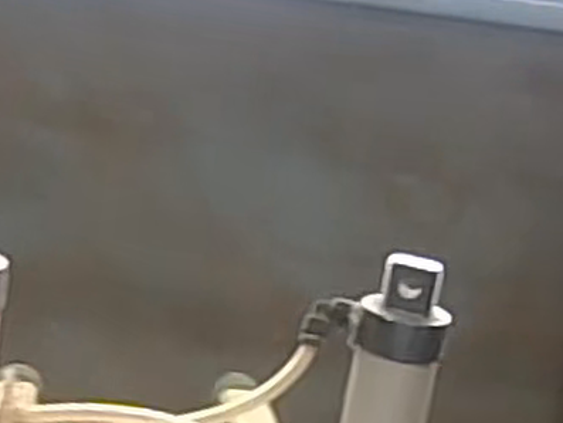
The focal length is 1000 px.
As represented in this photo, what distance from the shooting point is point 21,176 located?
6.889 ft

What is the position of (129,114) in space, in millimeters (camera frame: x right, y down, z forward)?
(-310, -199, 2069)

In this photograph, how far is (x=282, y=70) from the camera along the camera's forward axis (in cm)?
201.8

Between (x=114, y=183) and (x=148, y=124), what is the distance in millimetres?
143

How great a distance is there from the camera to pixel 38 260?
6.944ft

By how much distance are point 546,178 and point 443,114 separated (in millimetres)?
237

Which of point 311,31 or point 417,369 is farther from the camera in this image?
point 311,31

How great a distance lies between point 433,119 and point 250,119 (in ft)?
1.24

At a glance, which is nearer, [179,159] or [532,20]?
[532,20]

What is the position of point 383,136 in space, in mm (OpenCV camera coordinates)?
(206, -150, 2006)

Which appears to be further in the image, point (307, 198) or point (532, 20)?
point (307, 198)

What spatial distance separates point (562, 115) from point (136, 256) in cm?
91.3

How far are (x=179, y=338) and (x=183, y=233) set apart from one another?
221 mm

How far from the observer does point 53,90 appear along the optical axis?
81.33 inches

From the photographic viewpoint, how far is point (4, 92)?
6.814 ft

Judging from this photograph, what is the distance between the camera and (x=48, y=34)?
2.04 metres

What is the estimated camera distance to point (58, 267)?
82.97 inches

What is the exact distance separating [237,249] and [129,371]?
338 mm

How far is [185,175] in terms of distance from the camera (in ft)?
6.87

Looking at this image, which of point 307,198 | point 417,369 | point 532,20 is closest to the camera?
point 417,369

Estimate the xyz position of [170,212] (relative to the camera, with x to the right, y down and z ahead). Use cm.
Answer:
(-23.0, 0.1, 210.0)

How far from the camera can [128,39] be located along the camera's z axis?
79.97 inches

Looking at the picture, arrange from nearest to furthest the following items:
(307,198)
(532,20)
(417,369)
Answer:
(417,369)
(532,20)
(307,198)
